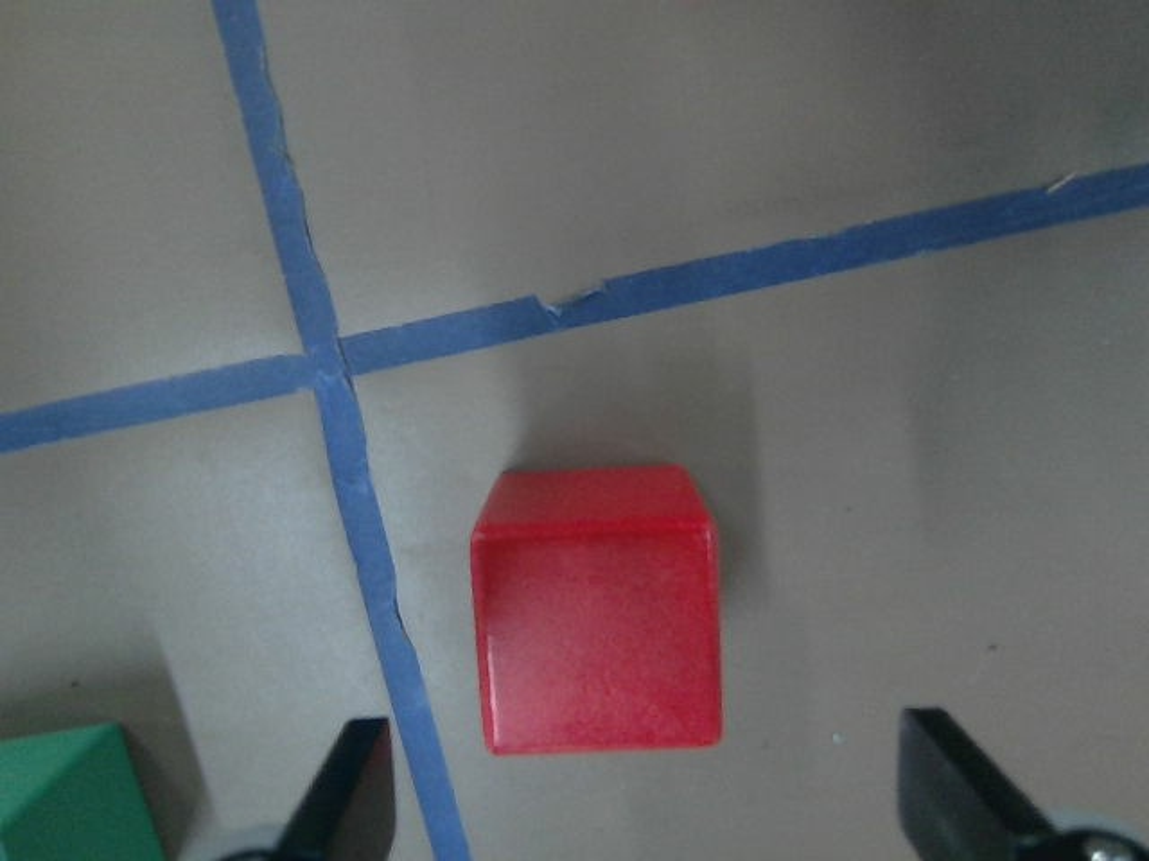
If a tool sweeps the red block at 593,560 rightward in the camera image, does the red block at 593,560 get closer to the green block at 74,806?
no
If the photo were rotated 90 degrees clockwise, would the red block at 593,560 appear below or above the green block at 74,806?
below
